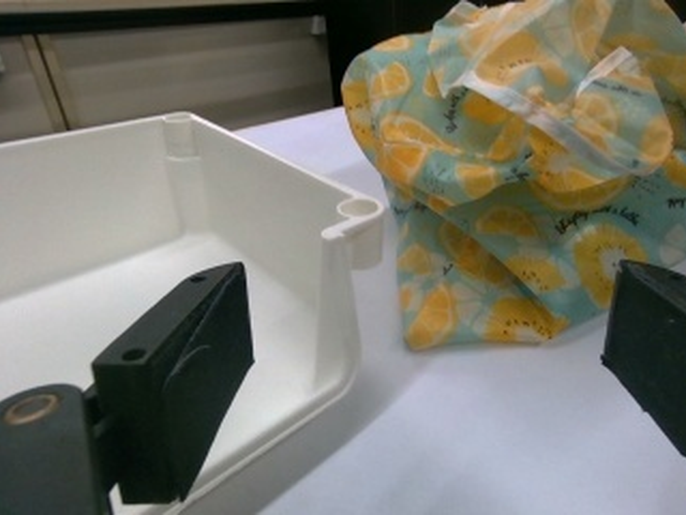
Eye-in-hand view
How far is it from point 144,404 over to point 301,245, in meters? 0.183
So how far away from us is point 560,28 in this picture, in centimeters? 16.9
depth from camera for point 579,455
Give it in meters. 0.183
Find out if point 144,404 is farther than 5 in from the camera no
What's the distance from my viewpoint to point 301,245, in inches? 9.8
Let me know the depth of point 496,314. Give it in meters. 0.238
